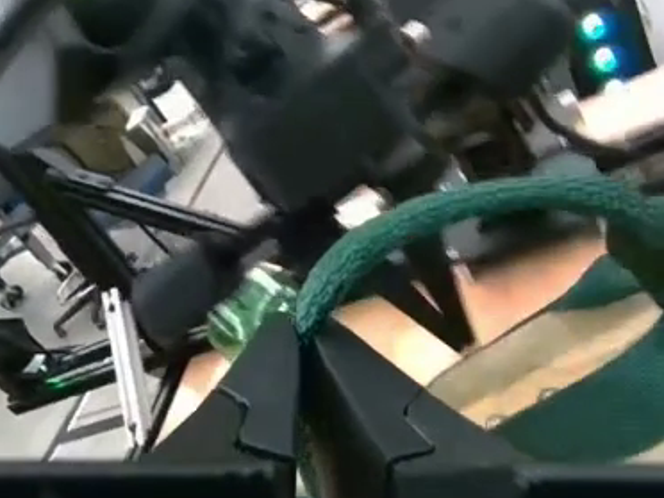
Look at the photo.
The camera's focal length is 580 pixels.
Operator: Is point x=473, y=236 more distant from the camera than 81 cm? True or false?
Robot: False.
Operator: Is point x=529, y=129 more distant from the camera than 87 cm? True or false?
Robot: False.
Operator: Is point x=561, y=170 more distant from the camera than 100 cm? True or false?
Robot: False.
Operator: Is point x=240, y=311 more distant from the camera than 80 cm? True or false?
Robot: False.
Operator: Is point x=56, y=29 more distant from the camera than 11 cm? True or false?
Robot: True.
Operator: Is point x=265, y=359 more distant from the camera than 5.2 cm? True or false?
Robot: True.
